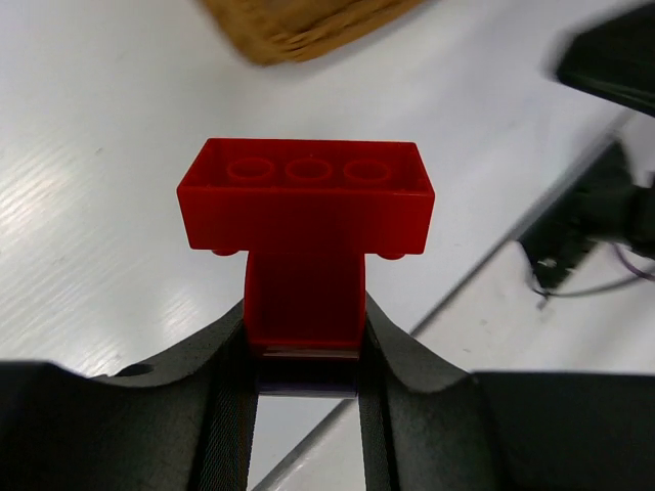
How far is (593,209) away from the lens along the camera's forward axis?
42.9 cm

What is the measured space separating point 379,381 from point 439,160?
334mm

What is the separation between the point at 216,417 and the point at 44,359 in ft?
0.819

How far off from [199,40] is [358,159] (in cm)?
22.5

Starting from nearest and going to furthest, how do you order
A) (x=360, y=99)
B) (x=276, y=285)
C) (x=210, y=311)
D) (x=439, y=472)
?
1. (x=439, y=472)
2. (x=276, y=285)
3. (x=210, y=311)
4. (x=360, y=99)

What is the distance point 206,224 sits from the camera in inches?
3.94

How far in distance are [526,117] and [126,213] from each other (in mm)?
394

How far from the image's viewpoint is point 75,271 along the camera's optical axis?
264 mm

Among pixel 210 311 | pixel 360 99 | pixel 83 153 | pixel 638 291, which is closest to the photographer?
pixel 83 153

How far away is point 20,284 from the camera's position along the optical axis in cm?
25.2

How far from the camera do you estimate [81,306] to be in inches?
10.56

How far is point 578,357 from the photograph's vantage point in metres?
0.524

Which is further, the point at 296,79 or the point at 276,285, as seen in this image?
the point at 296,79

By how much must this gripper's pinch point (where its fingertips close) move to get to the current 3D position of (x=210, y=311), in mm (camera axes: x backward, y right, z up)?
(-156, -82, -31)

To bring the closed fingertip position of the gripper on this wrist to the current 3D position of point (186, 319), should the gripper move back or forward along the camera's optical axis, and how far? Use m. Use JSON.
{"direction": "forward", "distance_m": 0.150}

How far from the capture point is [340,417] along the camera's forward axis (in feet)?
1.199

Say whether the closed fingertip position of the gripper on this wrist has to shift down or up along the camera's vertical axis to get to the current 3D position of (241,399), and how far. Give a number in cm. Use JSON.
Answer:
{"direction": "down", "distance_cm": 2.1}

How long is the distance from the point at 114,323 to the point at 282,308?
0.725 ft

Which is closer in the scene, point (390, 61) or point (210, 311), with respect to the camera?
point (210, 311)

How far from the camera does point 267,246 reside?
4.05 inches

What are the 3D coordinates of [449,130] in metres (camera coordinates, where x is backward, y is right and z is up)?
(-0.378, 0.117, 0.112)

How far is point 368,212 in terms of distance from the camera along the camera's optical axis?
9.7cm

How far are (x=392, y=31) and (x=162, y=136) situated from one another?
21.2cm

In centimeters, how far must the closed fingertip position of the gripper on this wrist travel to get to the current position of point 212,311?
17.9

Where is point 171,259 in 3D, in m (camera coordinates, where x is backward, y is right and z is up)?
(-0.289, -0.112, -0.008)

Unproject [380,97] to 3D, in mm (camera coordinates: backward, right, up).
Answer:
(-343, 46, 129)
